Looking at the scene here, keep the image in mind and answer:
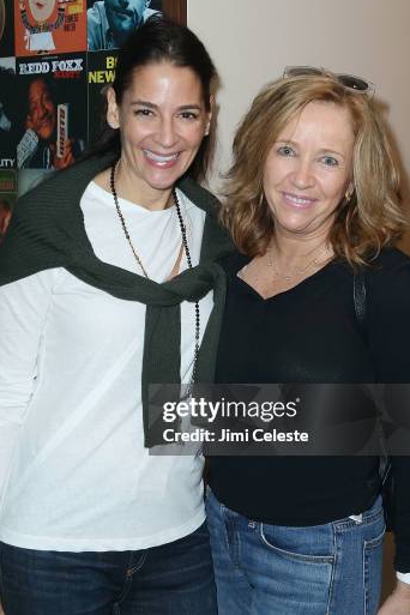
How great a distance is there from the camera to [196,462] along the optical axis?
1.66m

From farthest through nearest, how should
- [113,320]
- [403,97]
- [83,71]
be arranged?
[403,97] > [83,71] > [113,320]

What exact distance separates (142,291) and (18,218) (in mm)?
280

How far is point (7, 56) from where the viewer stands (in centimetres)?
233

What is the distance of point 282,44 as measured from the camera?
2352 millimetres

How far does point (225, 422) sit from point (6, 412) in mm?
447

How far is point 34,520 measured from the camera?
4.98 ft

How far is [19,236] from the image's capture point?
1.51 meters

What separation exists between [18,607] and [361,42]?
6.85 feet

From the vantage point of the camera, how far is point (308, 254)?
1689mm

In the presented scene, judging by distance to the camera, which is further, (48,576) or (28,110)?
(28,110)

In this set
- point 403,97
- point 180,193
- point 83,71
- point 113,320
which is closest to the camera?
point 113,320

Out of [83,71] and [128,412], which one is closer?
[128,412]

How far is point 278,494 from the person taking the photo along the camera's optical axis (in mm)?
1593

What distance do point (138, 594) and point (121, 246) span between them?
2.26 feet

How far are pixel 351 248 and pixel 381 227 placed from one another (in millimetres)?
79

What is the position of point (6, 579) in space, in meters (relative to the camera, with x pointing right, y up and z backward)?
(-0.37, -0.51, -1.53)

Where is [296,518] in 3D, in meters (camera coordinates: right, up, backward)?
(0.18, -0.41, -1.57)

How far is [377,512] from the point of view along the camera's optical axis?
1636 mm

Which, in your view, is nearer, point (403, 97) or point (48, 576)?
point (48, 576)

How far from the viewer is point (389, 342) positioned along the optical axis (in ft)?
4.97

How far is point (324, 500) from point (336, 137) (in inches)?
28.1

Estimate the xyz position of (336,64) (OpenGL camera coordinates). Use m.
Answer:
(0.42, 0.79, -2.61)
